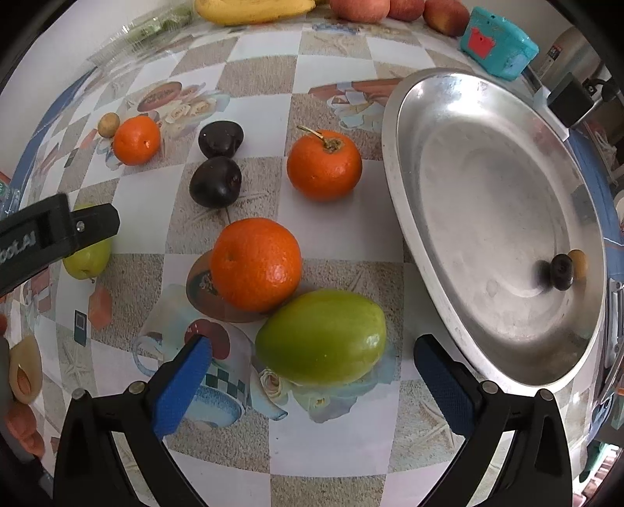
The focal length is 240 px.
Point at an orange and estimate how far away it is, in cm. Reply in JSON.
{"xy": [256, 254], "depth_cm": 8.6}
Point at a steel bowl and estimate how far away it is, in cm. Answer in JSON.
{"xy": [490, 196], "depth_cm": 12.5}
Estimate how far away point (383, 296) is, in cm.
11.5
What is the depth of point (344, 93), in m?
0.140
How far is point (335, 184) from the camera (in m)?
0.102
